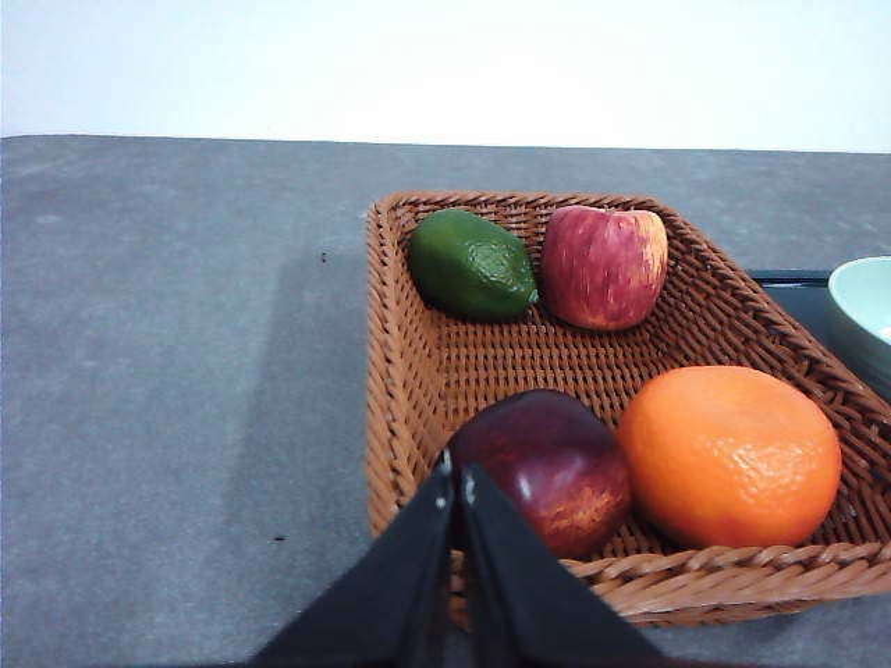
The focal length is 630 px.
Operator: Of the green lime-like fruit at <468, 265> and the orange at <734, 455>, how many sit further left in the photo than the orange at <734, 455>: none or one?
Robot: One
Operator: Would 'it's to the right of the green lime-like fruit at <468, 265>' be a correct hint for locating the orange at <734, 455> in this photo?
Robot: Yes
Operator: Comparing closeness to the camera, which of these claims is accurate: the red apple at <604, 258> is nearer or the orange at <734, 455> is nearer?
Robot: The orange is nearer
Operator: Which way does the red apple travel if it's shoved inward, toward the photo's middle, right or left?
Robot: Left
Operator: Is the sign of range_to(the red apple) minus range_to(the orange at <734, 455>) negative or positive?
Robot: Positive
Operator: To look directly at the red apple, should a person sharing the camera's viewpoint turn right or left?
Robot: Right
